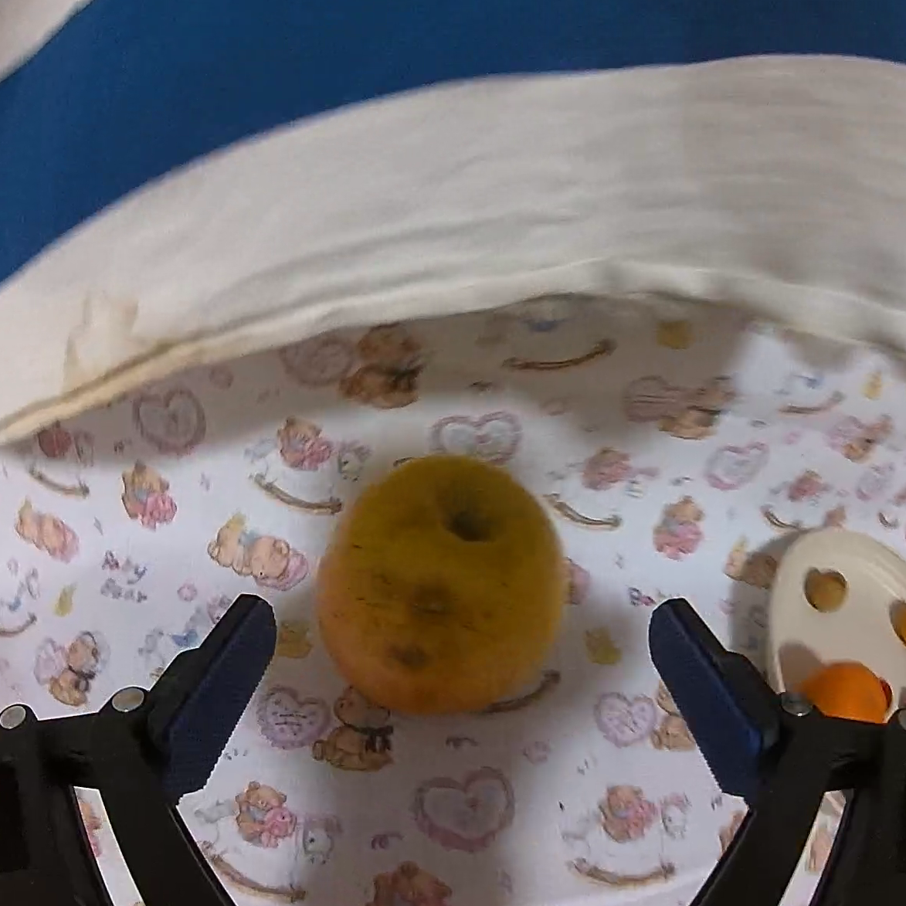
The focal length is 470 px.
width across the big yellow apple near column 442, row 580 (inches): 3
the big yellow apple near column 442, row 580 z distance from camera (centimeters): 13
